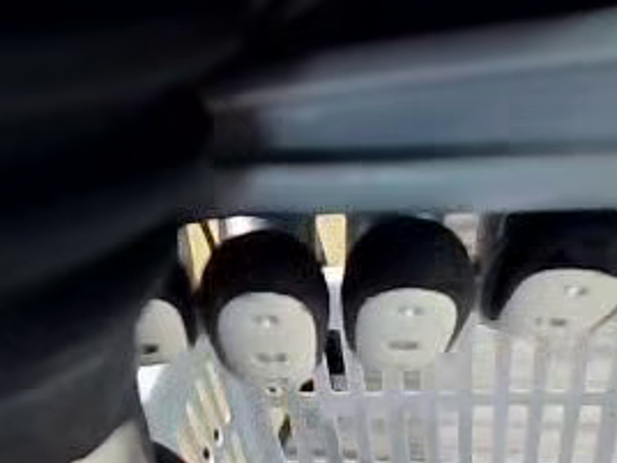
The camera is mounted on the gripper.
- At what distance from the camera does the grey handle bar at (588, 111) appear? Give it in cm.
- 8 cm
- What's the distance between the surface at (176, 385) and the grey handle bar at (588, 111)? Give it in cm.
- 21 cm
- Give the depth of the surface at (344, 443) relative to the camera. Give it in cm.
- 32 cm
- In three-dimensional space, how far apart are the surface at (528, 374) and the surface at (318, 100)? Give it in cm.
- 24 cm
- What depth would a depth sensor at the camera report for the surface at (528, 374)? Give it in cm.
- 29 cm
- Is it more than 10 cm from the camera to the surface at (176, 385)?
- Yes
